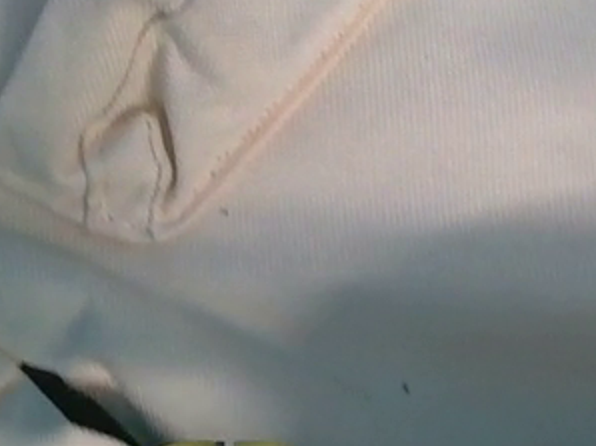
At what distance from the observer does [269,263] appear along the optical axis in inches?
5.81

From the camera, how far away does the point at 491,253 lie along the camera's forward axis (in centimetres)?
15.0

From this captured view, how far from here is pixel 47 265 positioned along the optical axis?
0.477 ft

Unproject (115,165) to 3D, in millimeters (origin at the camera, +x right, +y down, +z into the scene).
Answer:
(-33, -10, 136)

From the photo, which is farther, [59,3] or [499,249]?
[499,249]

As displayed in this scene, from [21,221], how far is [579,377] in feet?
0.362

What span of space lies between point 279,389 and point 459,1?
8.1cm

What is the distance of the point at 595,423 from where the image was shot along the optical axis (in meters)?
0.156

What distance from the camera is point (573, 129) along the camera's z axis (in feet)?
0.498

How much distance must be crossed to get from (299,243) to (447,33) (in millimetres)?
48

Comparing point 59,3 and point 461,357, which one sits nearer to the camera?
point 59,3

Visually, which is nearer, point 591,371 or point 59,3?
point 59,3

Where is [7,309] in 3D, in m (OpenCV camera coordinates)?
(-0.057, 0.017, 0.147)

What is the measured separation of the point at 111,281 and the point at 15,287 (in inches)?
0.75

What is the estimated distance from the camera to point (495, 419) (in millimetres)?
153

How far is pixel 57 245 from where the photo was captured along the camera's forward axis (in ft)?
0.472

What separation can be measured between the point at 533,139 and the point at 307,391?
6.4cm

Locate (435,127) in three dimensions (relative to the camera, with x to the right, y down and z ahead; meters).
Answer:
(0.025, -0.018, 0.148)

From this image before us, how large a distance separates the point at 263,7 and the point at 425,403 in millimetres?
80

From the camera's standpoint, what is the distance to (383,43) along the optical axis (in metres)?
0.146

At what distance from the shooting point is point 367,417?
15.1cm
